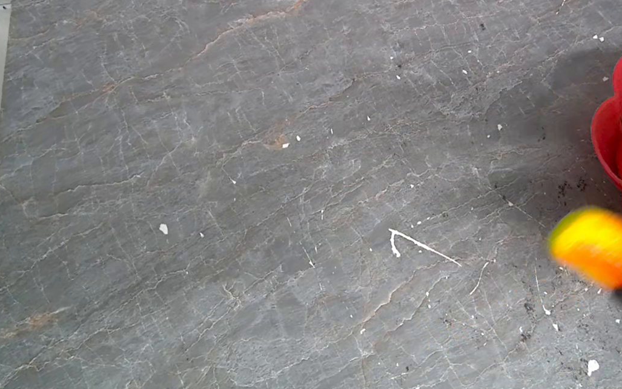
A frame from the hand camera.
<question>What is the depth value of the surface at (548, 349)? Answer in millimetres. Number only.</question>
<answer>316</answer>
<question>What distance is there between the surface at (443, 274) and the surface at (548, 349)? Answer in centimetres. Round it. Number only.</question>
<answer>10</answer>
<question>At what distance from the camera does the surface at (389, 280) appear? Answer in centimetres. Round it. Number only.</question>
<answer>35</answer>
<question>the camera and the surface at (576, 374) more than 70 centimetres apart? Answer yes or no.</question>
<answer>no</answer>
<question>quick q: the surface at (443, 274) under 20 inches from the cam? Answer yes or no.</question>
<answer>yes</answer>
